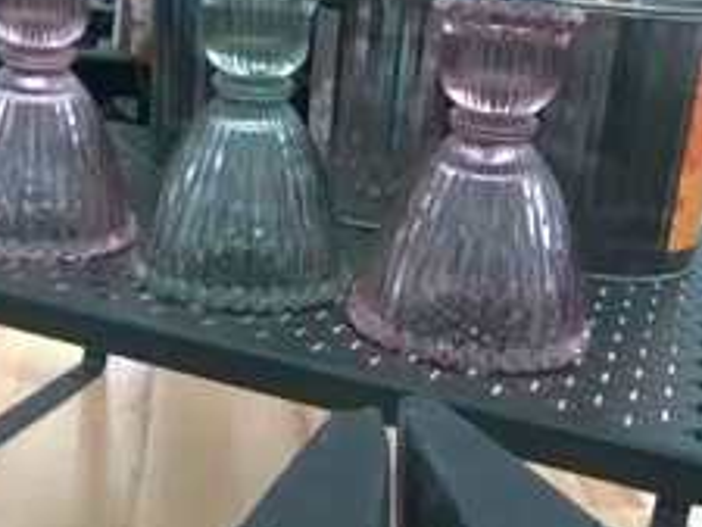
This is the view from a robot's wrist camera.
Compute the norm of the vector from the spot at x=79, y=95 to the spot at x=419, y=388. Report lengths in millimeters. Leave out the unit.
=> 153
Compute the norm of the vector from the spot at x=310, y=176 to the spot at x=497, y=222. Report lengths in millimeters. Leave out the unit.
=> 61
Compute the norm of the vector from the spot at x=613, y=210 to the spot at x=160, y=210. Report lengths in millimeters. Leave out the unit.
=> 149
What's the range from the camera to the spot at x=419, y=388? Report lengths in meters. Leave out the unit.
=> 0.254
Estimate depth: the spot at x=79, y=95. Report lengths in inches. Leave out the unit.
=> 12.8
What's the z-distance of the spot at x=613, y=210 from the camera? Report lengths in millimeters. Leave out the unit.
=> 340
